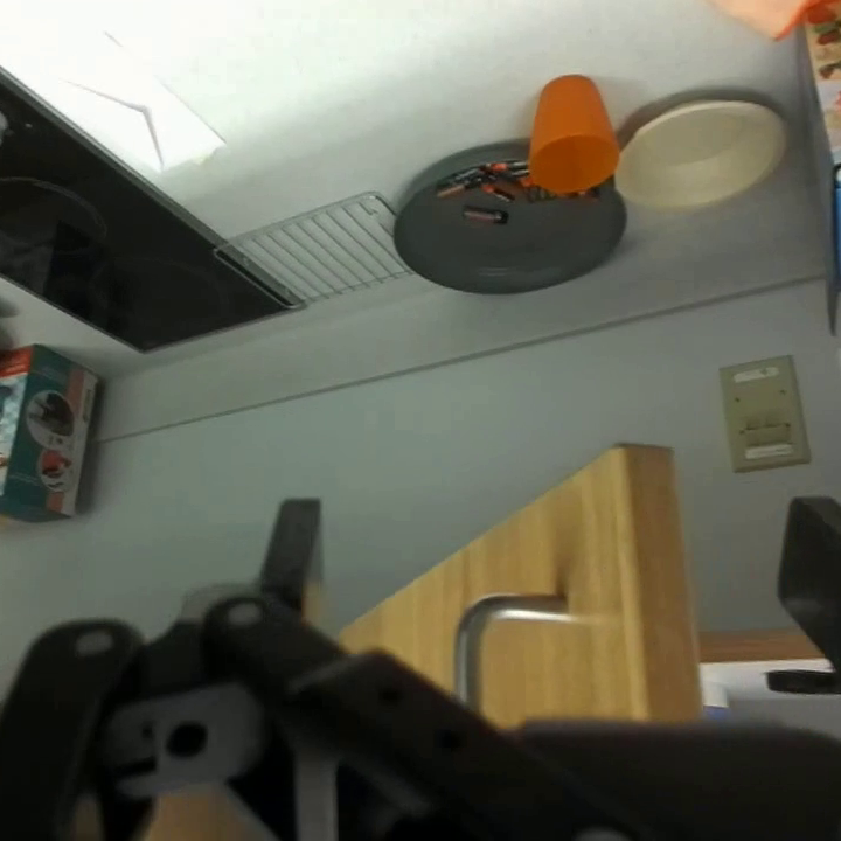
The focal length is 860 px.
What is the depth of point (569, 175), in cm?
77.3
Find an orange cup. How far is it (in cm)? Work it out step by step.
Position in the image: (574, 134)
Edges: (569, 195), (582, 76)
Size in the image = √((582 − 569)² + (195 − 76)²) = 120 px
True size ≈ 10.4 cm
Distance from the camera = focal length × true size ÷ size in the image = 860 × 10.4 ÷ 120 = 74.5 cm
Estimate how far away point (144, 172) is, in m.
0.911
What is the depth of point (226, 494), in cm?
122.0
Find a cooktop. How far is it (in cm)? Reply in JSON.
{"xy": [55, 222], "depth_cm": 99.7}
